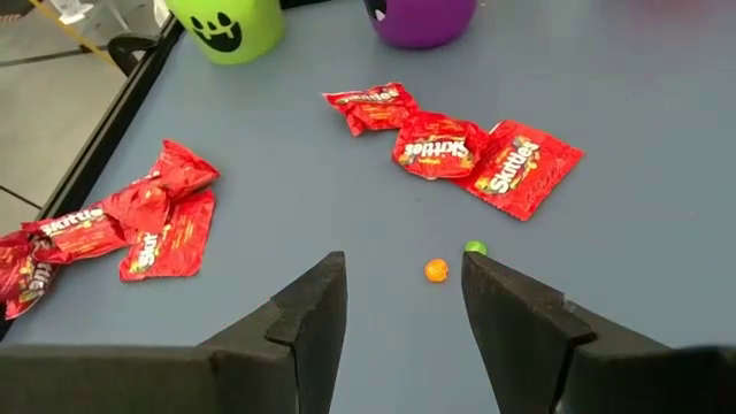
Q: Cutting the print down the middle and keeping only the right piece, would you still have most of the red candy packs?
A: yes
Q: If I crop the image to keep only what lies right of the gripper, will the red candy packs still be in the crop?
A: yes
